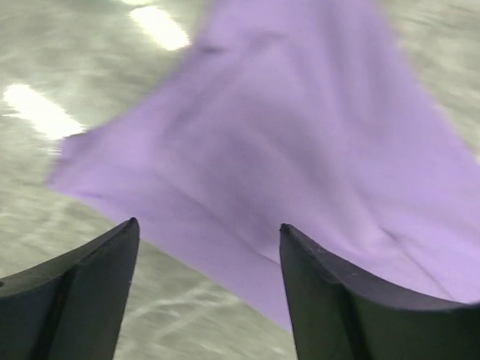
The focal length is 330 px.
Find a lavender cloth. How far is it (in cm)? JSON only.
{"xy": [293, 118], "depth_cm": 23.3}
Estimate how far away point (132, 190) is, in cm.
23.3
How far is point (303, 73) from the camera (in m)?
0.223
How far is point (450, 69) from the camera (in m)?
0.237
